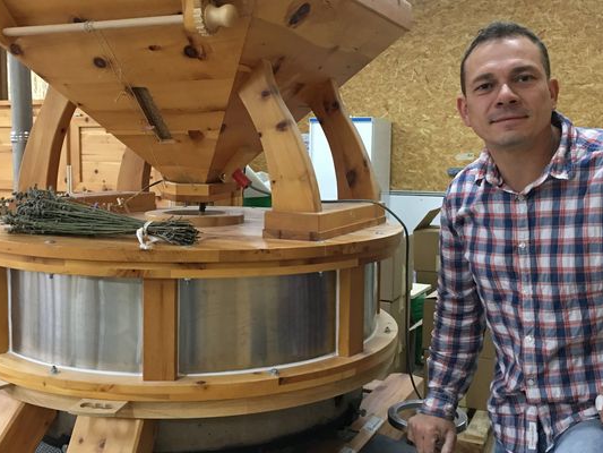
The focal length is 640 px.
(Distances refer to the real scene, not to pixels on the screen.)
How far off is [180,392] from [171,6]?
0.94 metres

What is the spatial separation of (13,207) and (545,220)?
1.59m

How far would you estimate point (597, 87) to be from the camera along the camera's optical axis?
19.2ft

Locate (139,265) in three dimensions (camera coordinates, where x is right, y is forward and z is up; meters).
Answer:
(-0.38, 1.53, -0.09)

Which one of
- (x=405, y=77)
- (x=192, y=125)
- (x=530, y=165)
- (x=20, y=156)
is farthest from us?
(x=405, y=77)

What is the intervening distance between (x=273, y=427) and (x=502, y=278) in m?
0.75

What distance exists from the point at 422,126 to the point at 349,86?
0.93 metres

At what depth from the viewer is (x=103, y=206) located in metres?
2.18

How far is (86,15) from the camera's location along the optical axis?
1620mm

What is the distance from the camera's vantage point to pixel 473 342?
1.75 m

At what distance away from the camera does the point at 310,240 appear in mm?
1686

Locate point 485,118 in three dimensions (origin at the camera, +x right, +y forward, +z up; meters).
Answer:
(0.41, 1.45, 0.24)

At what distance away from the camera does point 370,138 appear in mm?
6310

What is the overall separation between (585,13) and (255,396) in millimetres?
5480

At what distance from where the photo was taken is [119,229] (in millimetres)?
1666

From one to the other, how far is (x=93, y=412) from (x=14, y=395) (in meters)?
0.33

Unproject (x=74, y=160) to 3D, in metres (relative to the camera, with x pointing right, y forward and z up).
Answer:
(-1.29, 3.65, 0.38)

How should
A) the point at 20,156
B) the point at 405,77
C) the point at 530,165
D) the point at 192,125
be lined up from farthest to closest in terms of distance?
the point at 405,77
the point at 20,156
the point at 192,125
the point at 530,165

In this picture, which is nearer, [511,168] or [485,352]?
[511,168]

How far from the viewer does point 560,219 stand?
56.8 inches

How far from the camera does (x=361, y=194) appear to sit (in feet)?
7.58

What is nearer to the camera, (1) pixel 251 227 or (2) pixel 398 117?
(1) pixel 251 227

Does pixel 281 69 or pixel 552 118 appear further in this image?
pixel 281 69
